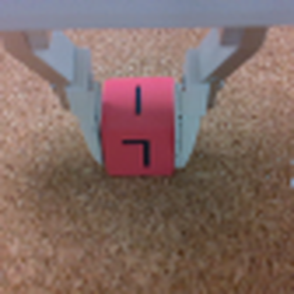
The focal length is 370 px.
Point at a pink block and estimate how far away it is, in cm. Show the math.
Location: (138, 120)
Edge pixels: (103, 126), (173, 126)
Apparent size = 173 − 103 = 70 px
True size ≈ 3.2 cm
Depth = focal length × true size ÷ apparent size = 370 × 3.2 ÷ 70 = 16.9 cm
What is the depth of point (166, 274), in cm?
15.4
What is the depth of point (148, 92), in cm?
17.6
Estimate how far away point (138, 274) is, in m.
0.155
